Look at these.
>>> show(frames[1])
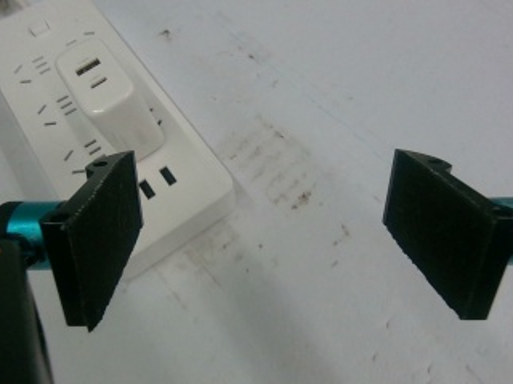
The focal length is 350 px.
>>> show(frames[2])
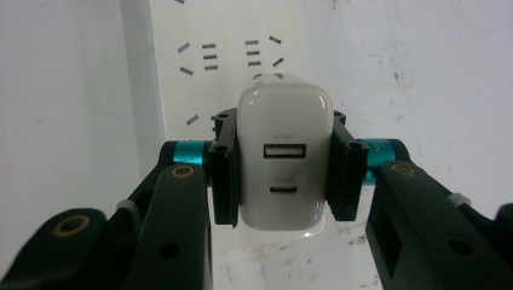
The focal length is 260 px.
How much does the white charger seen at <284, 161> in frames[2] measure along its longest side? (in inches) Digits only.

2.2

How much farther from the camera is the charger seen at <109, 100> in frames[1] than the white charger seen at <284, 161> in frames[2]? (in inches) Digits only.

2.6

